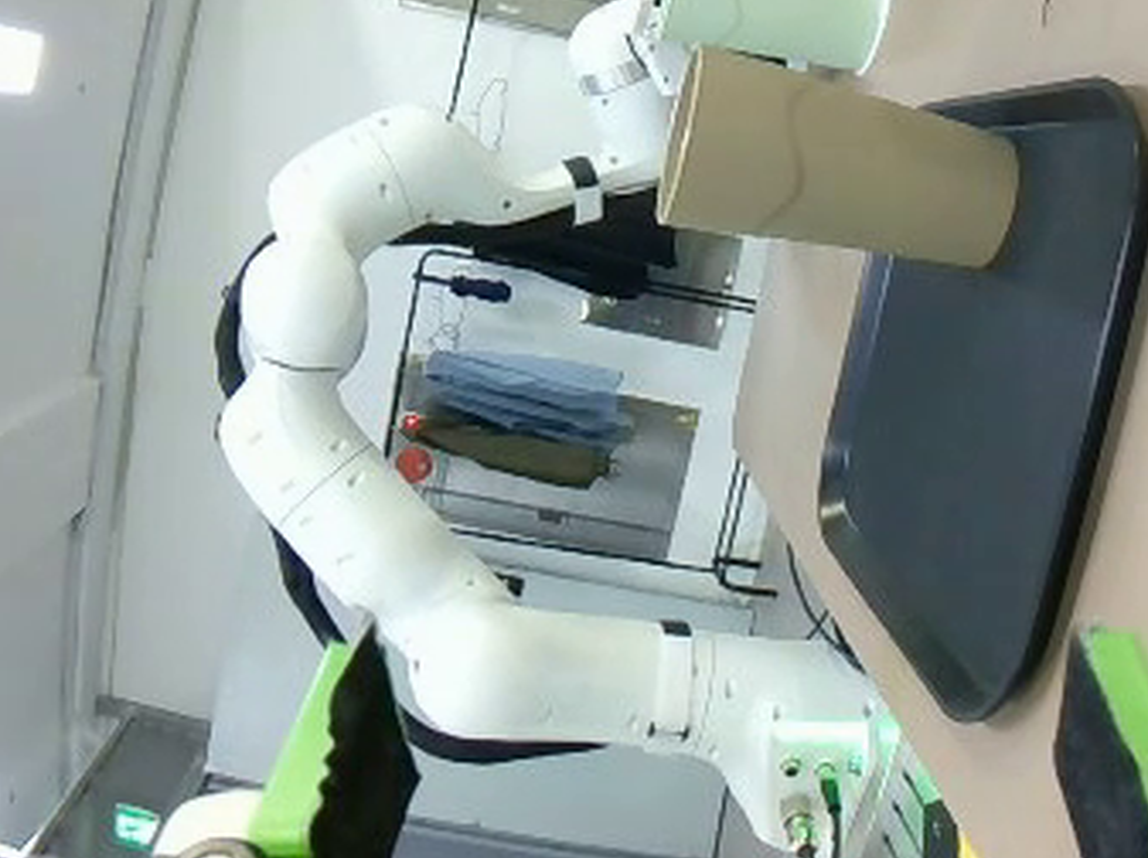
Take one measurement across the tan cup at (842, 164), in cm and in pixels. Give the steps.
Real size ~ 6.9 cm
Opposite edges: (826, 243), (858, 93)
Size in pixels = sqrt((858 - 826)**2 + (243 - 93)**2) = 153 px
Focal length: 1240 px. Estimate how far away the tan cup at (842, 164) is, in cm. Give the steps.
Distance from the camera = focal length * real size / size in pixels = 1240 * 6.9 / 153 = 55.9 cm
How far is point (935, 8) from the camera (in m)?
0.759
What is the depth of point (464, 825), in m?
4.331
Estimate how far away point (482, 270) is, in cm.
424.1
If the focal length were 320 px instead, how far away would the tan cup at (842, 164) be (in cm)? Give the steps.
Distance from the camera = focal length * real size / size in pixels = 320 * 6.9 / 153 = 14.4 cm
